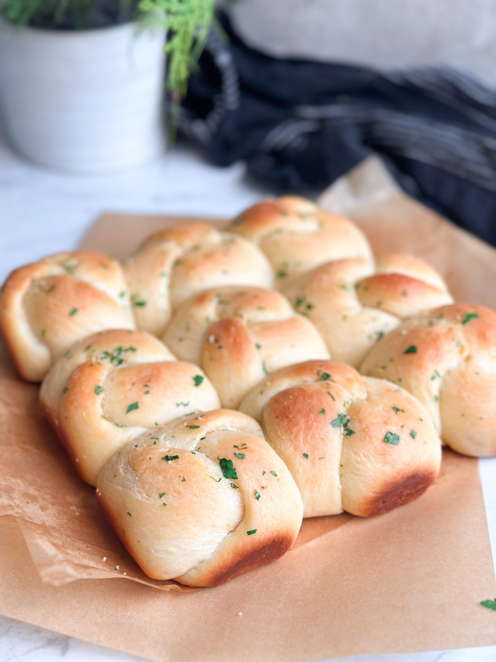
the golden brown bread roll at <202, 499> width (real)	69 mm.
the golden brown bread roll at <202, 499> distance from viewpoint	414 mm.
